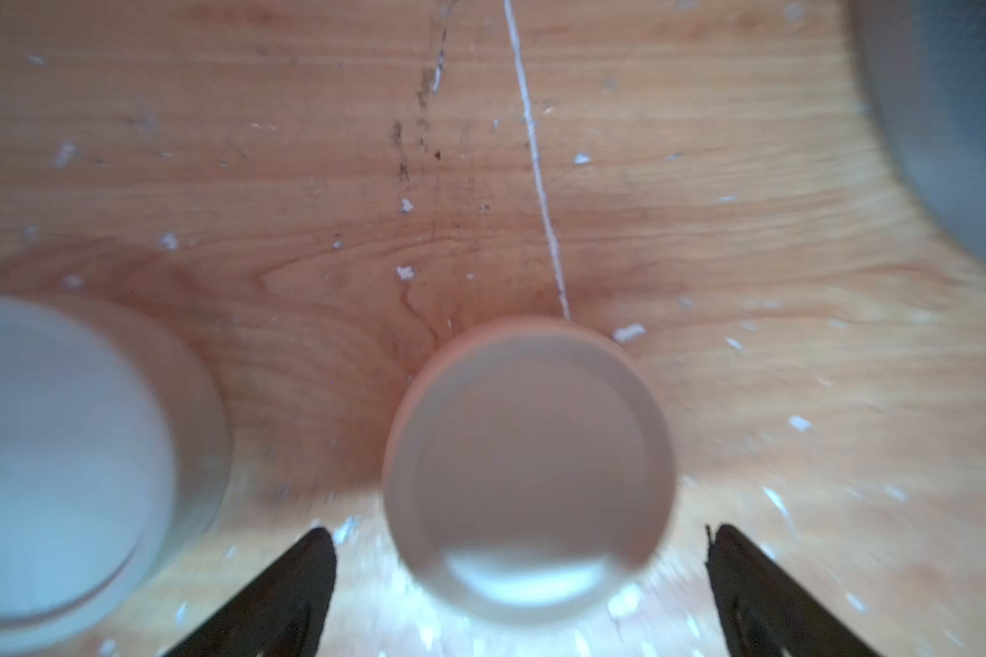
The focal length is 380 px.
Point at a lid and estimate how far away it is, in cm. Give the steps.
Position in the image: (70, 462)
Edges: (70, 319), (70, 634)
Apparent size = 634 - 319 = 315 px
Actual size ≈ 7.2 cm
Distance from the camera = focal length × actual size / apparent size = 380 × 7.2 / 315 = 8.7 cm
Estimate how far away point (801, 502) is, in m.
0.134
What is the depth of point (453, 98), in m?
0.114
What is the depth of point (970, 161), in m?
0.120
